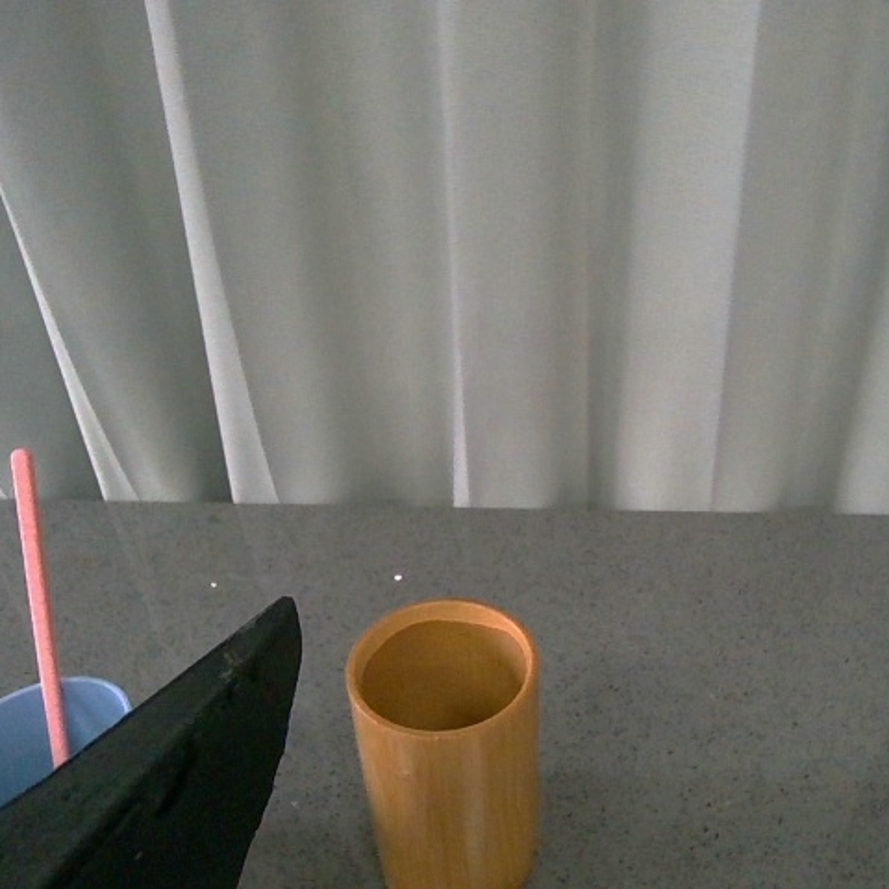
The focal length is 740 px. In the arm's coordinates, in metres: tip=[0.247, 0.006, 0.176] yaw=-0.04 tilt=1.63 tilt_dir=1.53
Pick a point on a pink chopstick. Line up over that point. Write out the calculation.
Pink chopstick: pixel (19, 462)
Going straight down, the gripper lands: below the image
Offset right in the image ≈ -0.237 m
Offset up in the image ≈ 0.208 m
Image right, in the arm's axes = (cos(yaw), sin(yaw)) = (cos(-0.04), sin(-0.04)) = (0.999, -0.040)
Image up, in the arm's axes = (-sin(yaw), cos(yaw)) = (0.040, 0.999)
Move = offset right × image right + offset up × image up = -0.237 × (0.999, -0.040) + 0.208 × (0.040, 0.999) = (-0.228, 0.217) m
New position = tip + move = (0.247, 0.006) + (-0.228, 0.217) = (0.019, 0.223) m
Length of the move = √((-0.228)² + 0.217²) = 0.315 m
Lined up to begin with (within 0.02 m)? 0.315 ≥ 0.02, so no
